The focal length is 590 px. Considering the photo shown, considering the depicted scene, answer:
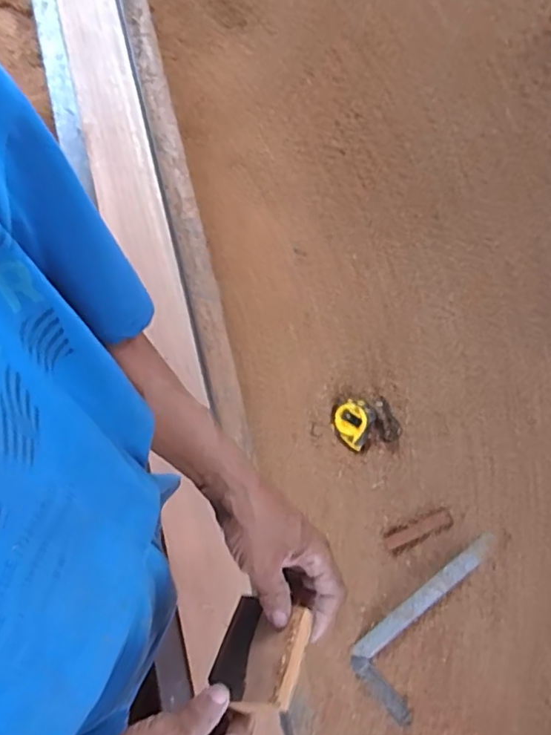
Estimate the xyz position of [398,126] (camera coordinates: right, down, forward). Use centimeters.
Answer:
(19.6, -38.3, 99.7)

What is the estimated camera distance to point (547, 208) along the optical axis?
2.948 ft

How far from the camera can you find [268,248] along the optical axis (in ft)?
3.578

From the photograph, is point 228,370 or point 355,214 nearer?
point 228,370

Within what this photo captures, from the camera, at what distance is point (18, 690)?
0.317 m

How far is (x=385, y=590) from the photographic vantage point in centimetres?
90.4

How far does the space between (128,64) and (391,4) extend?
500 mm

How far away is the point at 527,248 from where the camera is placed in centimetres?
90.7

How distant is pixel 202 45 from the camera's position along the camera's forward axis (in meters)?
1.300

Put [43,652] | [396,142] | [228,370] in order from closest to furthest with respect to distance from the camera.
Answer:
[43,652] < [228,370] < [396,142]

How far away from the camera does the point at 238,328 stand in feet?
3.218

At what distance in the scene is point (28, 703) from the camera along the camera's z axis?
327 mm

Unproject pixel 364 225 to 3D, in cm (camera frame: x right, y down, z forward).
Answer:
(15.0, -23.8, 103.9)

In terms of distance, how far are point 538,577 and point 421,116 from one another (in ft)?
2.359

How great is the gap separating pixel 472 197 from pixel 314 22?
0.515 meters

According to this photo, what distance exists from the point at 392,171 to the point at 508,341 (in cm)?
34.1

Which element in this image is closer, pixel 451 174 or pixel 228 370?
pixel 228 370

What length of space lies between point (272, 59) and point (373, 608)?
1059 millimetres

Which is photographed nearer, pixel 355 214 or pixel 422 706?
pixel 422 706

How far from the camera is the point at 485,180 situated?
93.7 centimetres

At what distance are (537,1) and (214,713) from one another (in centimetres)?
101.0

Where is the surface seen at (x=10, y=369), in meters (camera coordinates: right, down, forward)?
(-0.131, 0.002, 0.284)

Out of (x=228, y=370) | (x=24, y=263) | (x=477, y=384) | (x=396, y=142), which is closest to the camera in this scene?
(x=24, y=263)
